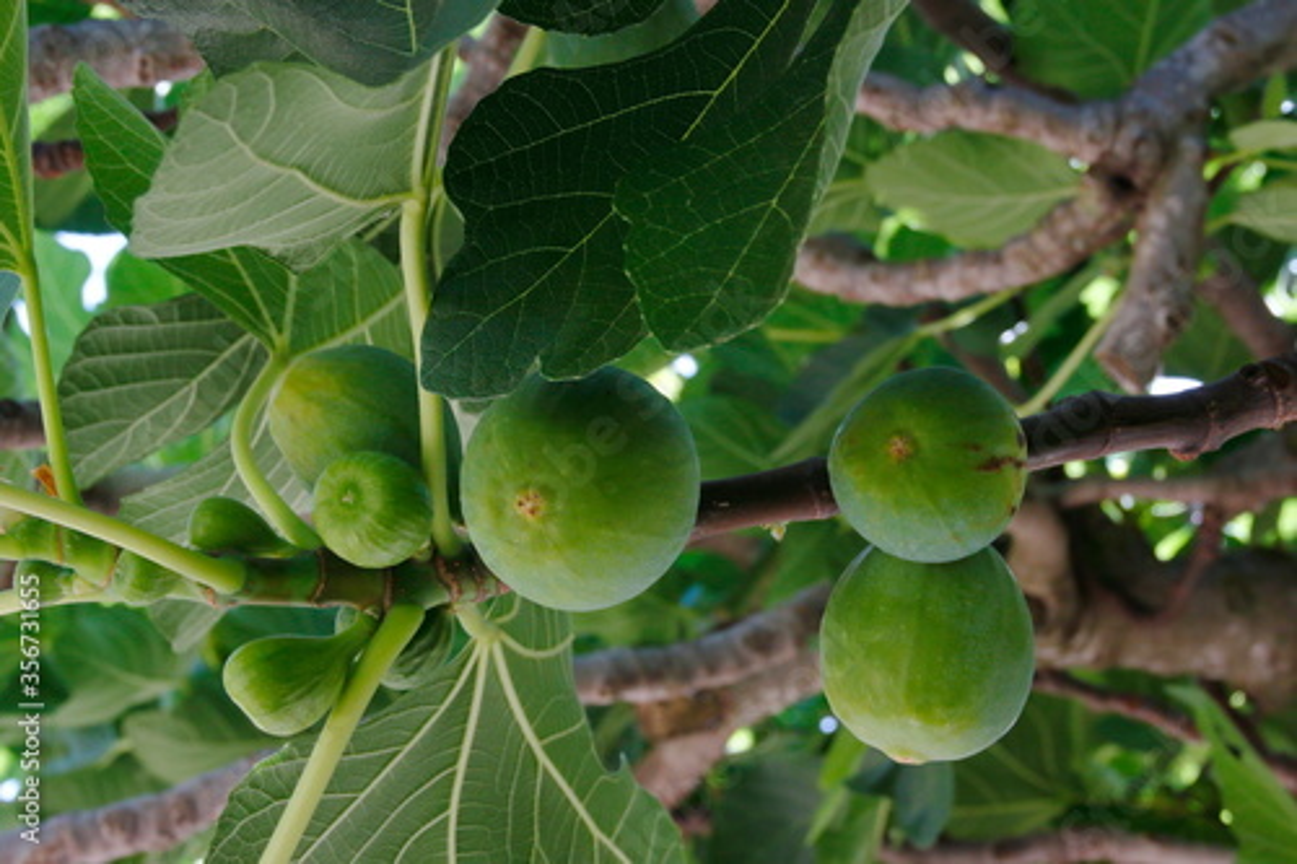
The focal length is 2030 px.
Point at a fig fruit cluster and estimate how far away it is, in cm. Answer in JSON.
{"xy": [929, 572], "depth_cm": 39.9}
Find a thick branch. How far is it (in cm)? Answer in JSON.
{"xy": [976, 265], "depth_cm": 72.2}
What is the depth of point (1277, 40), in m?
0.69
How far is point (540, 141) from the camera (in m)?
0.39
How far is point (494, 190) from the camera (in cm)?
38.9
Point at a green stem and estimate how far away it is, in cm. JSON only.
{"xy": [426, 294], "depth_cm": 40.7}
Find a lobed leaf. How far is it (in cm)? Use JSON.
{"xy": [470, 769], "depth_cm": 46.2}
